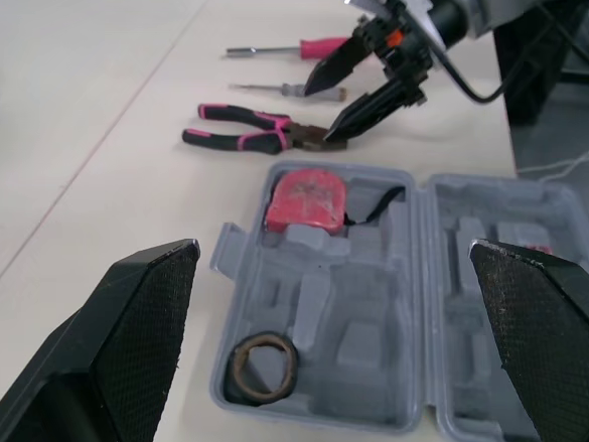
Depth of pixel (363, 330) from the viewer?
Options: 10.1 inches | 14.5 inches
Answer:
10.1 inches
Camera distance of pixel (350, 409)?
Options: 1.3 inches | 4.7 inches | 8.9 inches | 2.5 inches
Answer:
8.9 inches
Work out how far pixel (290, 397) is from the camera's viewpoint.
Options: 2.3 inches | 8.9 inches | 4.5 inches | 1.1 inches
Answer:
8.9 inches
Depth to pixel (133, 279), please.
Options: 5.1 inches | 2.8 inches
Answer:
2.8 inches
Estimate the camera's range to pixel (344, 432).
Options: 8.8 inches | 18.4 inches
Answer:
8.8 inches
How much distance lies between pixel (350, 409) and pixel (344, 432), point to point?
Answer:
0.5 inches
